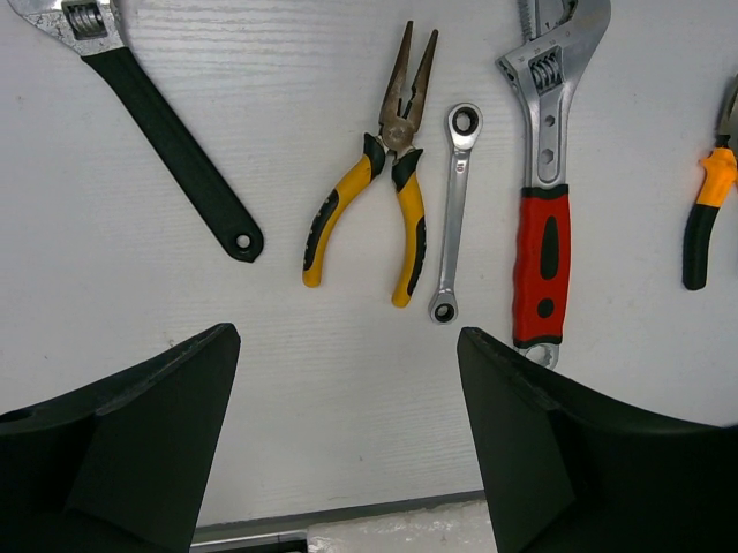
Copying the photo's arrangement of the silver spanner at (465, 118) and the small spanner at (88, 25) onto a shelf, which side would the silver spanner at (465, 118) occupy, right or left? Format: JSON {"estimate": "right"}
To stop the small spanner at (88, 25) from being pushed sideways into the silver spanner at (465, 118), which side of the small spanner at (88, 25) should a stopper go on, left or right, as the camera sees it? Format: JSON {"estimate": "right"}
If fog creeps into the image from the top edge, which of the silver spanner at (465, 118) or the small spanner at (88, 25) is swallowed first? Format: JSON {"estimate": "the small spanner"}
